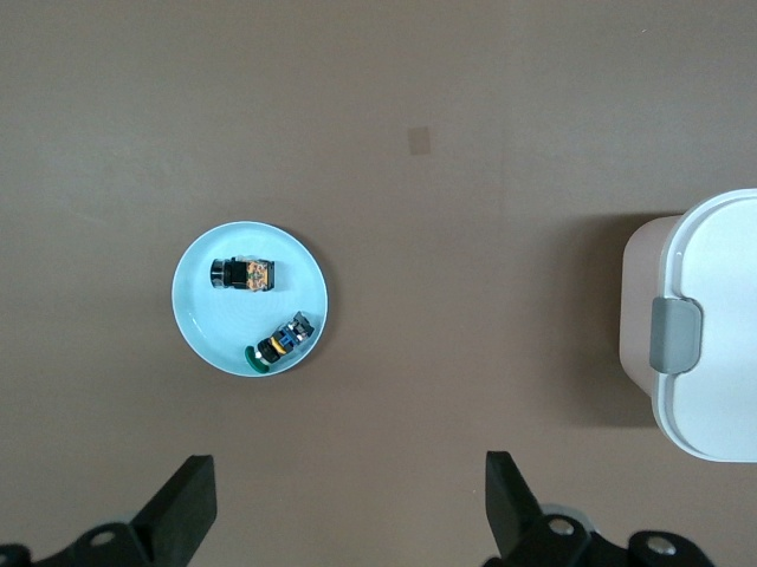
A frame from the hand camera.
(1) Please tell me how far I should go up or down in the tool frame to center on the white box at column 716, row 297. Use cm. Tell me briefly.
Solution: Move the gripper 3.7 centimeters up.
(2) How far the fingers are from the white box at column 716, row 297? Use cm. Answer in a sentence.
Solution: From the end effector fingertips to the white box at column 716, row 297 it is 35.8 centimeters.
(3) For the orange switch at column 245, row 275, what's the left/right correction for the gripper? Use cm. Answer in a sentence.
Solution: To line the gripper up with the orange switch at column 245, row 275, it needs to move 14.6 centimeters left.
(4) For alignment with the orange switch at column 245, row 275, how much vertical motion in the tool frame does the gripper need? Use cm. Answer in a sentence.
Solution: In the gripper's frame, the orange switch at column 245, row 275 sits relative to its pointing line, up or down, at 4.5 centimeters up.
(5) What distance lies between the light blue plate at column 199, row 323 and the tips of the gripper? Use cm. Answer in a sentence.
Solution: The Euclidean distance from the gripper fingertips to the light blue plate at column 199, row 323 is 44.9 centimeters.
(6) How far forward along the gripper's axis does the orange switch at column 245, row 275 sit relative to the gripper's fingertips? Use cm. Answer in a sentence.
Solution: The axial distance from the jaws to the orange switch at column 245, row 275 is 36.3 centimeters.
